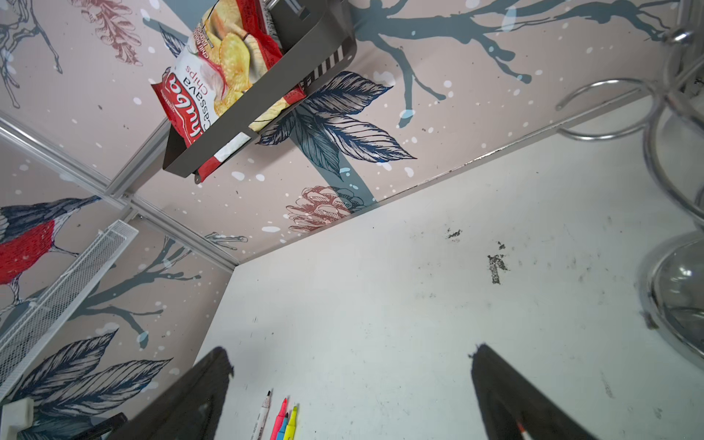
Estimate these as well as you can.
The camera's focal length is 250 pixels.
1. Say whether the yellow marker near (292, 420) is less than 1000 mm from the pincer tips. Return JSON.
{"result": true}
